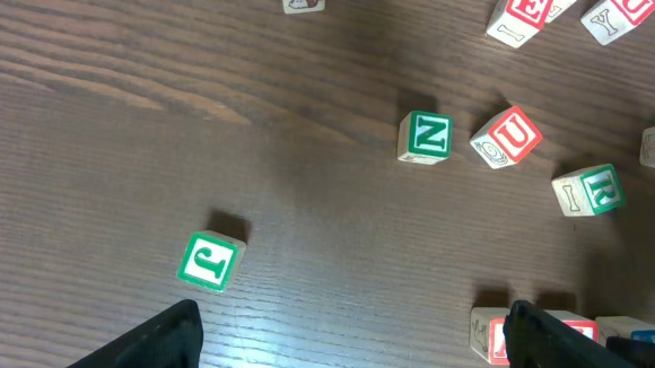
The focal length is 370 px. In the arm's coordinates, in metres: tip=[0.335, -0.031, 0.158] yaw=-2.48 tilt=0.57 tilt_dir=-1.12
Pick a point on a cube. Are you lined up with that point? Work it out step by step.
Cube: at (427, 128)
Going straight down, the gripper lands at: (317, 262)
Gap right in the image ≈ 0.070 m
Gap up in the image ≈ 0.091 m
Image right, in the arm's axes = (cos(yaw), sin(yaw)) = (cos(-2.48), sin(-2.48)) = (-0.789, -0.614)
Image up, in the arm's axes = (-sin(yaw), cos(yaw)) = (0.614, -0.789)
Move = gap right × image right + gap up × image up = 0.070 × (-0.789, -0.614) + 0.091 × (0.614, -0.789) = (0.001, -0.115) m
Target = tip + move = (0.335, -0.031) + (0.001, -0.115) = (0.336, -0.146) m
Distance to move = √(0.001² + (-0.115)²) = 0.115 m
Lined up (within 0.02 m)? 0.115 ≥ 0.02, so no
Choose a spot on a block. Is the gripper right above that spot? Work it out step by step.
Block: at (507, 139)
Going straight down, the gripper lands at: (317, 262)
Gap right in the image ≈ 0.126 m
Gap up in the image ≈ 0.086 m
Image right, in the arm's axes = (cos(yaw), sin(yaw)) = (cos(-2.48), sin(-2.48)) = (-0.789, -0.614)
Image up, in the arm's axes = (-sin(yaw), cos(yaw)) = (0.614, -0.789)
Move = gap right × image right + gap up × image up = 0.126 × (-0.789, -0.614) + 0.086 × (0.614, -0.789) = (-0.047, -0.145) m
Target = tip + move = (0.335, -0.031) + (-0.047, -0.145) = (0.288, -0.176) m
Distance to move = √((-0.047)² + (-0.145)²) = 0.152 m
Lined up (within 0.02 m)? 0.152 ≥ 0.02, so no
